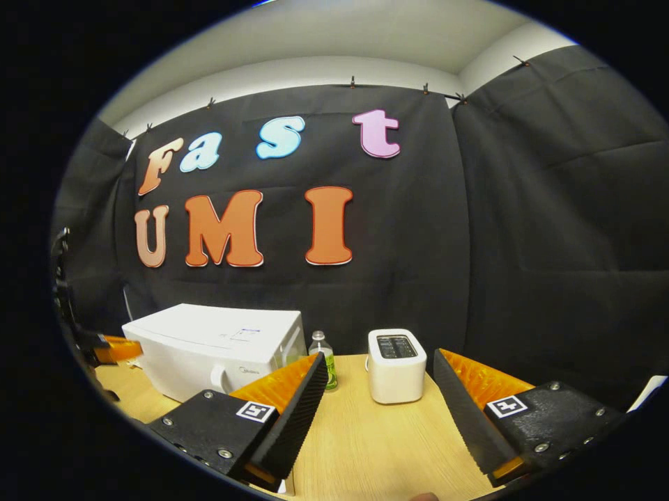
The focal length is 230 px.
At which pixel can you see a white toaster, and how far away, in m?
[396, 356], 0.392 m

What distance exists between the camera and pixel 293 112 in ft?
2.514

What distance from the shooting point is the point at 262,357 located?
29.0 cm

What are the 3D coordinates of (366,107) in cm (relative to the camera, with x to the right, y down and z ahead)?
(10.4, -70.3, 77.3)

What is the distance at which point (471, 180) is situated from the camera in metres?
0.758

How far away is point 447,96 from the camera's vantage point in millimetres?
800

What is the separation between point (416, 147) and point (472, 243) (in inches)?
19.68

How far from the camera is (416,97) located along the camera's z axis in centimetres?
79.9

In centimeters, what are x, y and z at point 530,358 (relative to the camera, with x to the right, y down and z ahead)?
(59.6, 39.5, 41.7)

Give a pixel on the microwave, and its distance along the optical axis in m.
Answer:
(221, 341), 0.337 m

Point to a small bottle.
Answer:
(325, 348)

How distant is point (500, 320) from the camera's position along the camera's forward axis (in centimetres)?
57.8

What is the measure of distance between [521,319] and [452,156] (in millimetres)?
788

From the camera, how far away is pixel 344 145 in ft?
2.500

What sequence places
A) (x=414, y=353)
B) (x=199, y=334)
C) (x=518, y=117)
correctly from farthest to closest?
(x=518, y=117) → (x=414, y=353) → (x=199, y=334)

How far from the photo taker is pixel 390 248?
29.62 inches

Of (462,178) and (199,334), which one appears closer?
(199,334)

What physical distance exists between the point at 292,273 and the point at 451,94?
1.304 m

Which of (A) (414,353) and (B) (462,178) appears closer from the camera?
(A) (414,353)

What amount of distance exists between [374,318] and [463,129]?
103.8cm
